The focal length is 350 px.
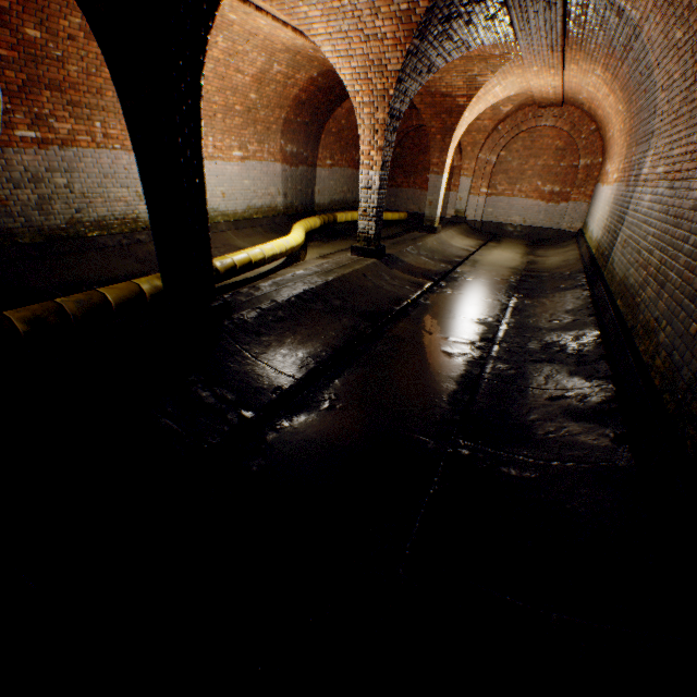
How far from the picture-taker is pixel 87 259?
707 cm

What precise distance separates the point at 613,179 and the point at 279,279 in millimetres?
8999

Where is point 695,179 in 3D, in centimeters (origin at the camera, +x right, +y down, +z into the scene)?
(348, -170, 350)

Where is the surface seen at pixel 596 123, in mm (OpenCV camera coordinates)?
(8515, -7729, 11977)

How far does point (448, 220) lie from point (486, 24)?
32.8 ft

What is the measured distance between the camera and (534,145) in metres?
13.9

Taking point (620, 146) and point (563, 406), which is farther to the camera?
point (620, 146)

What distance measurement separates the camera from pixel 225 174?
991cm

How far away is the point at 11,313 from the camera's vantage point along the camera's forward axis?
3.66 metres

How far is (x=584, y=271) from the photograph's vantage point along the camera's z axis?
8.09m

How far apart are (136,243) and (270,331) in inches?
223

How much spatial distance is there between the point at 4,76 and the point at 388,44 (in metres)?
6.23

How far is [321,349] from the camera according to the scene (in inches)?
182

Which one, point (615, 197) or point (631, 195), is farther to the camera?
point (615, 197)

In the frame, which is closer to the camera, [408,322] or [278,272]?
[408,322]

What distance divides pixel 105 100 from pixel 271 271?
450cm

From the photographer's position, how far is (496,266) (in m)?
10.3

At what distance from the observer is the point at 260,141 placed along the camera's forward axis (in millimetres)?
10609

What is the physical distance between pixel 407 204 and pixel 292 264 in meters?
10.7

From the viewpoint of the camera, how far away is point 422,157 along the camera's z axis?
53.6ft

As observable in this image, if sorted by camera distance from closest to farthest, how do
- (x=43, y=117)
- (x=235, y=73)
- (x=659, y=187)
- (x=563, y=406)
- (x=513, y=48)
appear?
(x=563, y=406) → (x=659, y=187) → (x=43, y=117) → (x=513, y=48) → (x=235, y=73)

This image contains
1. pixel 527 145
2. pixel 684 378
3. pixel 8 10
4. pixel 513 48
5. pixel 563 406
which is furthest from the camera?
pixel 527 145

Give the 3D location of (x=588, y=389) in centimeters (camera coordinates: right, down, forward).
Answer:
(250, 43, 363)
